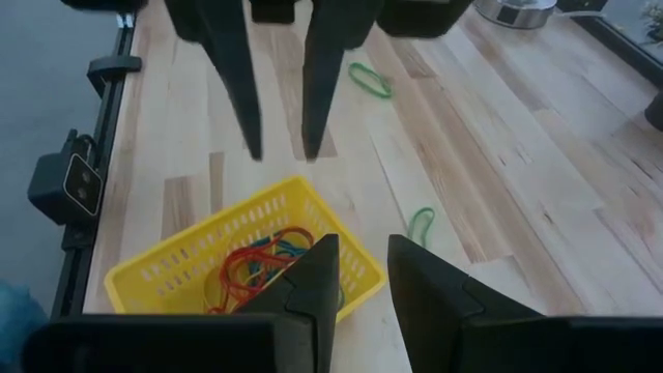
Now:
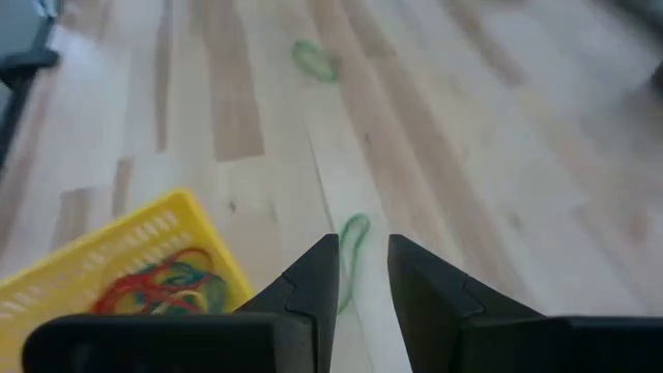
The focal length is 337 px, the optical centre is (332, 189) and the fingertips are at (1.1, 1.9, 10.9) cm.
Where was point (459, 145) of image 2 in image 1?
[497, 157]
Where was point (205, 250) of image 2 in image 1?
[303, 230]
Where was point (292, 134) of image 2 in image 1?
[359, 140]
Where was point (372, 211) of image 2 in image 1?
[434, 205]
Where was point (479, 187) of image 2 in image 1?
[517, 190]
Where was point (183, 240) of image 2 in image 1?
[288, 220]
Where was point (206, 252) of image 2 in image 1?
[305, 231]
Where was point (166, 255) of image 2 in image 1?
[276, 231]
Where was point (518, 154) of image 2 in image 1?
[546, 166]
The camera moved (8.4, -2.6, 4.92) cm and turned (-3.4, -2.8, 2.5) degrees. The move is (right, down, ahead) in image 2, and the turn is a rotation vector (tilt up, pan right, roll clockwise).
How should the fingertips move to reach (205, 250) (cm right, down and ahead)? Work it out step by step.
Same point in image 1: (303, 230)
Lens distortion: small
With the camera's turn undone = (303, 230) rotated by (3.4, 2.8, -2.5) degrees = (321, 211)
Parallax in x = 321 − 205 = 116 px
Pixels from centre = 321 − 332 = -11 px
Depth = (focal length × move right − pixels from centre × move ahead) ÷ parallax = (337 × 8.4 − (-11) × 4.92) ÷ 116 = (2830.8 − (-54.12)) ÷ 116 = 2884.92 ÷ 116 = 24.9 cm
Right of the camera = (x − centre x) × depth ÷ focal length = (205 − 332) × 24.9 ÷ 337 = -9.4 cm
Down from the camera = (y − centre y) × depth ÷ focal length = (250 − 189) × 24.9 ÷ 337 = 4.5 cm
Offset = (right, down, depth) − fingertips = (-9.4, 4.5, 24.9) − (1.1, 1.9, 10.9) = (-10.5, 2.6, 14.0) cm
Between the fingers? no
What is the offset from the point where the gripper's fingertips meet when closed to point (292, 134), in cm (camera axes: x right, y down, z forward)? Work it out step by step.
Same point in image 1: (359, 140)
Lens distortion: small
With the camera's turn undone = (359, 140) rotated by (3.4, 2.8, -2.5) degrees = (373, 118)
Parallax in x = 373 − 292 = 81 px
Pixels from centre = 373 − 332 = 41 px
Depth = (focal length × move right − pixels from centre × move ahead) ÷ parallax = (337 × 8.4 − 41 × 4.92) ÷ 81 = (2830.8 − 201.72) ÷ 81 = 2629.08 ÷ 81 = 32.5 cm
Right of the camera = (x − centre x) × depth ÷ focal length = (292 − 332) × 32.5 ÷ 337 = -3.9 cm
Down from the camera = (y − centre y) × depth ÷ focal length = (134 − 189) × 32.5 ÷ 337 = -5.3 cm
Offset = (right, down, depth) − fingertips = (-3.9, -5.3, 32.5) − (1.1, 1.9, 10.9) = (-5.0, -7.2, 21.6) cm
Between the fingers? no
